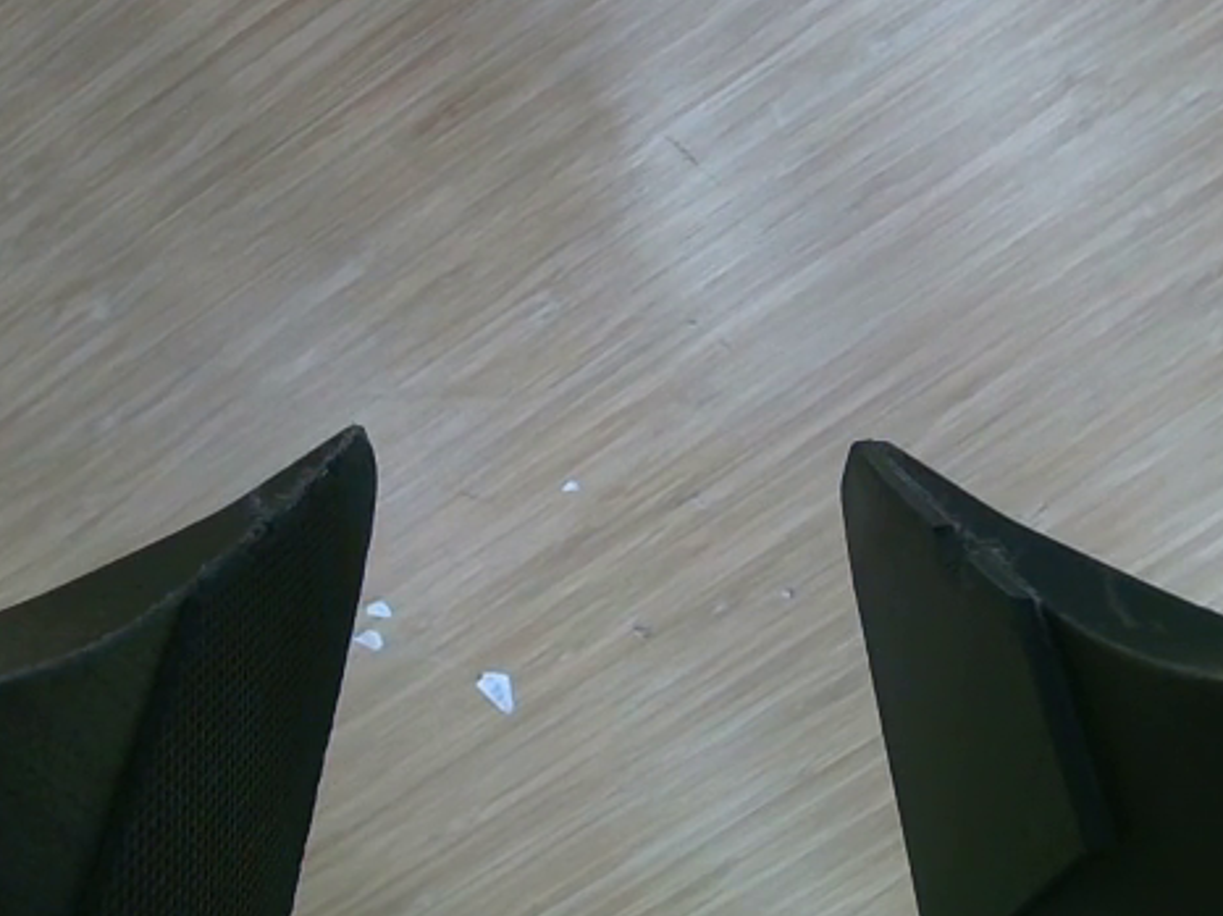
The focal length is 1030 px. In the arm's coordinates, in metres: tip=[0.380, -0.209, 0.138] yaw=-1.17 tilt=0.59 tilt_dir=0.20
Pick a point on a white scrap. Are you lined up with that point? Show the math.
White scrap: pixel (494, 683)
Where the gripper would land: (559, 257)
Offset right in the picture ≈ -0.022 m
Offset up in the picture ≈ -0.132 m
Picture right, in the arm's axes = (cos(yaw), sin(yaw)) = (cos(-1.17), sin(-1.17)) = (0.390, -0.921)
Picture up, in the arm's axes = (-sin(yaw), cos(yaw)) = (0.921, 0.390)
Move = offset right × picture right + offset up × picture up = -0.022 × (0.390, -0.921) + (-0.132) × (0.921, 0.390) = (-0.130, -0.031) m
Goal = tip + move = (0.380, -0.209) + (-0.130, -0.031) = (0.250, -0.240) m
Length of the move = √((-0.130)² + (-0.031)²) = 0.134 m
Lined up (within 0.02 m)? 0.134 ≥ 0.02, so no
